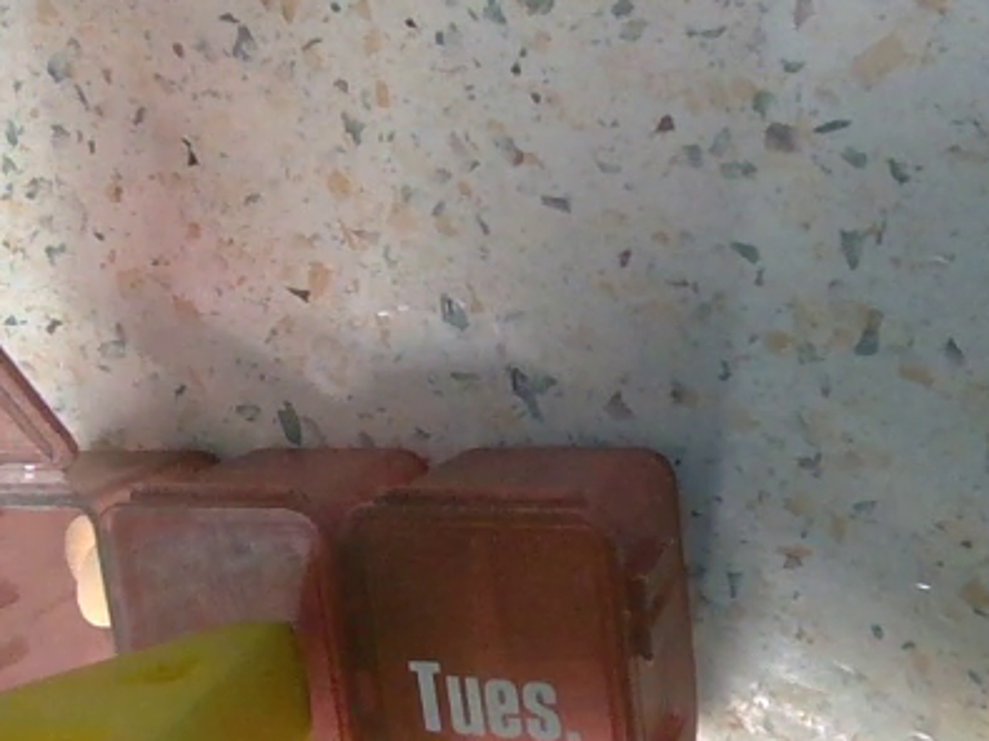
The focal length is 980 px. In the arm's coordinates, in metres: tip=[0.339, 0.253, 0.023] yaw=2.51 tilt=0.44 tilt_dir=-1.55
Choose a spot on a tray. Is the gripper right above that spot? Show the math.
Tray: at (507, 669)
Where the gripper would land: (649, 667)
Error right in the picture ≈ -0.010 m
Error up in the picture ≈ 0.002 m
Picture right, in the arm's axes = (cos(yaw), sin(yaw)) = (cos(2.51), sin(2.51)) = (-0.807, 0.590)
Picture up, in the arm's axes = (-sin(yaw), cos(yaw)) = (-0.590, -0.807)
Move = error right × picture right + error up × picture up = -0.010 × (-0.807, 0.590) + 0.002 × (-0.590, -0.807) = (0.007, -0.008) m
Goal = tip + move = (0.339, 0.253) + (0.007, -0.008) = (0.346, 0.245) m
Length of the move = √(0.007² + (-0.008)²) = 0.011 m
Lined up (within 0.02 m)? 0.011 < 0.02, so yes
